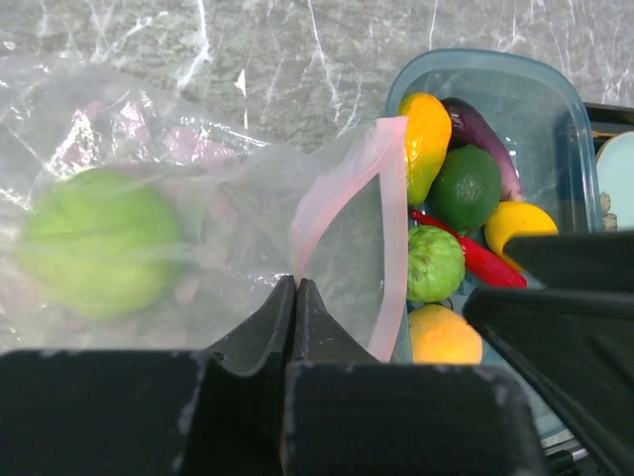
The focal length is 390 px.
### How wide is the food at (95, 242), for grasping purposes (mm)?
Something like 114 millimeters.

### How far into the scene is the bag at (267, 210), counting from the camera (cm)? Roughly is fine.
It's about 35 centimeters away.

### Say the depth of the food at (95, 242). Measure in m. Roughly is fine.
Around 0.29 meters.

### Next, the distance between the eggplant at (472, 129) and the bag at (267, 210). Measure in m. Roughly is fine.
My estimate is 0.22 meters.

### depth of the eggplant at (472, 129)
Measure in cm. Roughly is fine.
39 centimeters from the camera.

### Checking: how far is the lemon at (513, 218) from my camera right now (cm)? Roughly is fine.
It's 40 centimeters away.

